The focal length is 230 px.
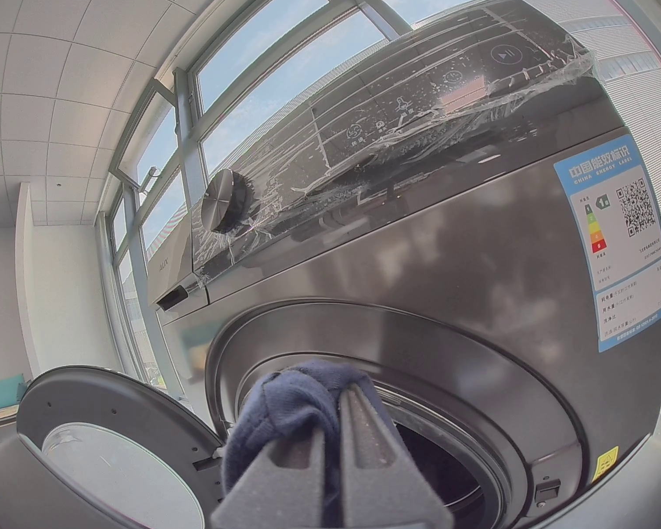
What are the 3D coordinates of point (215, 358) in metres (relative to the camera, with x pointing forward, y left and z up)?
(0.254, 0.143, -0.118)

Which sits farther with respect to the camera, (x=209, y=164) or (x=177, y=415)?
(x=209, y=164)

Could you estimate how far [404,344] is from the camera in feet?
0.460

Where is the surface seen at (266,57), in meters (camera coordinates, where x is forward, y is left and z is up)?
(1.068, 0.395, 1.285)

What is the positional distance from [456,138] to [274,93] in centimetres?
143.4

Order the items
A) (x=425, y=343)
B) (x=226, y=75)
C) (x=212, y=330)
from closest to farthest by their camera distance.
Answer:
(x=425, y=343), (x=212, y=330), (x=226, y=75)

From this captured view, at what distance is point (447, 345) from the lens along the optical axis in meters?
0.125

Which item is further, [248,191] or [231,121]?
[231,121]

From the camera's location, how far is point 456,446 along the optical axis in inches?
4.88

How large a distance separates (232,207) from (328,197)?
8.7cm

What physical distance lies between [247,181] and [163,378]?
2576mm

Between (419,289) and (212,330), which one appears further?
(212,330)

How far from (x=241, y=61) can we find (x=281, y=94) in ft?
1.918

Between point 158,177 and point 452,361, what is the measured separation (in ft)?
8.102

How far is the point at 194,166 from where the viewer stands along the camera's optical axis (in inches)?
54.11

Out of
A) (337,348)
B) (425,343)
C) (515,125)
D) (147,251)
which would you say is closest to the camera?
(515,125)

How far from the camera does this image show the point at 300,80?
102.8 centimetres

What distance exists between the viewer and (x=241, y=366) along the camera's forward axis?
0.768 ft

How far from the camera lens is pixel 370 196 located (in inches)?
5.14

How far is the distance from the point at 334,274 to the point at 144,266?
2.765m

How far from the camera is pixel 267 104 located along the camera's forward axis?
114.2cm

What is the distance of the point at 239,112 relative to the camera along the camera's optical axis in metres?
1.250

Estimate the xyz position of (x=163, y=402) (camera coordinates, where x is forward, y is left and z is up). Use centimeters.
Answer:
(24.2, 23.3, -19.5)
